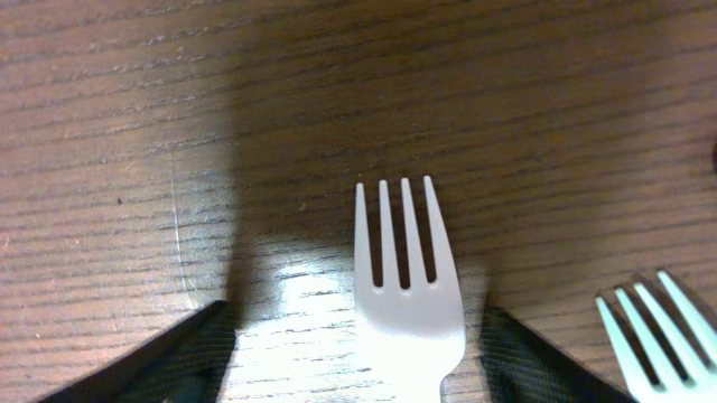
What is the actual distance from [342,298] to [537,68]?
7.0 cm

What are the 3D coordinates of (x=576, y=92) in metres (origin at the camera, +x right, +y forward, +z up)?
(0.047, 0.076, 0.023)

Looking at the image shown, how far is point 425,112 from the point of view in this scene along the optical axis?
0.079 metres

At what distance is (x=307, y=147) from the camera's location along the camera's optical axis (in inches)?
3.25

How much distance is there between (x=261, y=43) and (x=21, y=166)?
0.220ft

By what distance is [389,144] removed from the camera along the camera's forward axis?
0.081m

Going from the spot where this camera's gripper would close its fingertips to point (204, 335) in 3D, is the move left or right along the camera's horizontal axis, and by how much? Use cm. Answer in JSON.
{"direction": "left", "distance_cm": 3.2}

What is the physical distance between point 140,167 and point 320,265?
0.162 feet

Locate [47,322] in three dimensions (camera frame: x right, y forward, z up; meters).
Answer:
(-0.087, 0.102, -0.035)

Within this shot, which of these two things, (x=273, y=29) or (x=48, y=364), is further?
(x=48, y=364)

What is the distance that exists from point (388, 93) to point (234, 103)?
0.034m

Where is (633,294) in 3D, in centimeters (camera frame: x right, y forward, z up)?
(7.0, 9.1, -2.4)

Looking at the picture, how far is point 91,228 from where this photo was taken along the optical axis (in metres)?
0.092

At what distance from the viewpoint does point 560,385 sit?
2.42 inches

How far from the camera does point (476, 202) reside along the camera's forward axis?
8.5cm

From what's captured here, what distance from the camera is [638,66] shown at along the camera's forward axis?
0.242ft

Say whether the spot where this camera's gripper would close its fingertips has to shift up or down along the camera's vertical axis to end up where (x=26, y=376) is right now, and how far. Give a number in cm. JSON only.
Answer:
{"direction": "down", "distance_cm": 1.9}

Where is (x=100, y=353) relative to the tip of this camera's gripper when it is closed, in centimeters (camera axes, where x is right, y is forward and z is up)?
(-7.4, 1.0, -1.0)

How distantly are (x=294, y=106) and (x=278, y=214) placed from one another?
0.026m

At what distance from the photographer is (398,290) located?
0.087m

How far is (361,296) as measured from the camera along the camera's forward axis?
89mm

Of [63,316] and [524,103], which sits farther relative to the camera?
[63,316]

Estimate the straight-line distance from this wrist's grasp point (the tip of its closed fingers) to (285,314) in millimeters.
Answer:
19

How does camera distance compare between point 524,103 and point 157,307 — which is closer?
point 524,103
